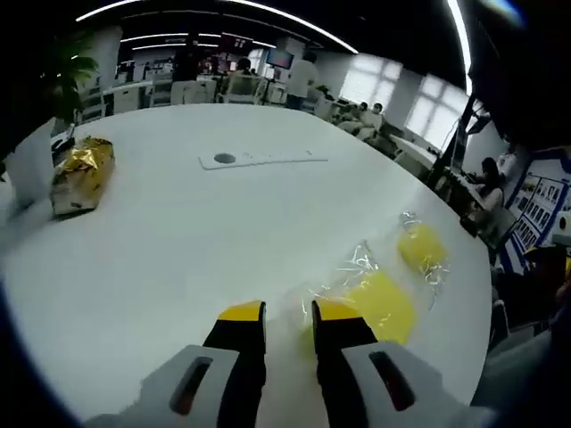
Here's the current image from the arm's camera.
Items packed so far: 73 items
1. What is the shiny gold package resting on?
The shiny gold package is resting on the white table.
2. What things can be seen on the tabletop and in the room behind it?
Gold package, clear-wrapped yellow items, flat white strip, people, chairs, windows, plant
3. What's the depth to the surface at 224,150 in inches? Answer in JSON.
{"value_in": 14.1}
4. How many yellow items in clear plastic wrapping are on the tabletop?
There are two yellow items in clear plastic wrapping.
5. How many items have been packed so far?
73 items
